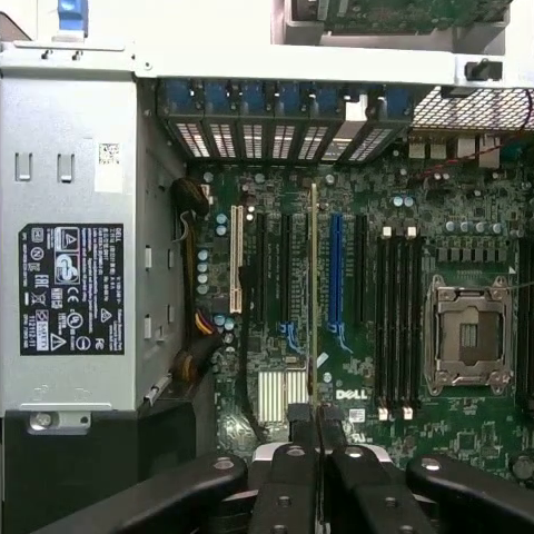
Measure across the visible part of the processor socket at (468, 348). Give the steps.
True size ≈ 8.2 cm
Edge pixels: (468, 288), (468, 385)
Apparent size = 385 − 288 = 97 px
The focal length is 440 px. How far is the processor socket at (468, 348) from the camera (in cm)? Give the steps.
Distance from the camera = focal length × true size ÷ apparent size = 440 × 8.2 ÷ 97 = 37.2 cm
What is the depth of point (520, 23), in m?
0.39
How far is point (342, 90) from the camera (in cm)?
24.8
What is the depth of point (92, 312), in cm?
21.3
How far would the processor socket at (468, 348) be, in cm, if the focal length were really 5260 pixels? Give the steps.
Distance from the camera = focal length × true size ÷ apparent size = 5260 × 8.2 ÷ 97 = 444.7 cm
